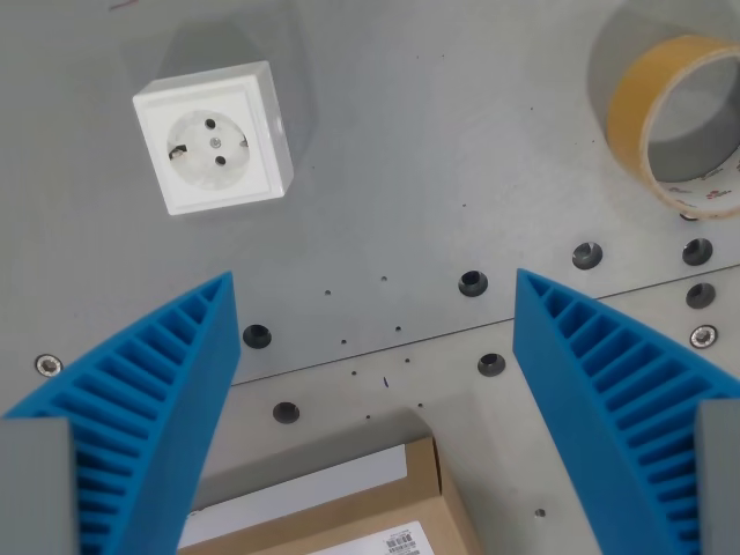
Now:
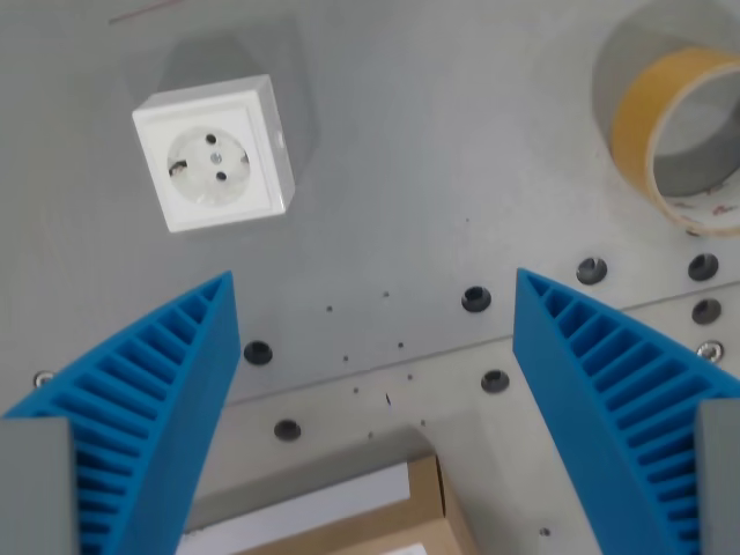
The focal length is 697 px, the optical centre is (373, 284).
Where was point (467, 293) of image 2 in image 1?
[464, 277]
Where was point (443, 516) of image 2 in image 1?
[439, 494]
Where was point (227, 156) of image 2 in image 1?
[226, 141]
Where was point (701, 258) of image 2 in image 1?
[695, 243]
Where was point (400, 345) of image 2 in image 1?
[398, 328]
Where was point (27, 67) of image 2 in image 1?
[28, 52]
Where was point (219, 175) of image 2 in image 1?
[218, 159]
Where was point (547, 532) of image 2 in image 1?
[543, 513]
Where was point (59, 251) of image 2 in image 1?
[61, 235]
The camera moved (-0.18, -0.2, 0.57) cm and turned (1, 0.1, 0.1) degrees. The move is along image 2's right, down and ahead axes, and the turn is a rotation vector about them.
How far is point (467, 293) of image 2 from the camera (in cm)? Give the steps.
Match in image 1: (464, 277)
Lens distortion: small
With the camera's turn undone = (464, 277) rotated by (-1, -0.1, -0.1) degrees = (463, 289)
Shift in x = 463 - 467 = -4 px, too small to triangulate
Depth by eye ≈ 42.5 cm
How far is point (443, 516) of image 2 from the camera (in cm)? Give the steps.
Match in image 1: (439, 494)
Lens distortion: small
With the camera's turn undone = (439, 494) rotated by (-1, -0.1, -0.1) degrees = (439, 507)
Shift in y = 507 - 516 = -9 px, too small to triangulate
Depth by eye ≈ 41.0 cm
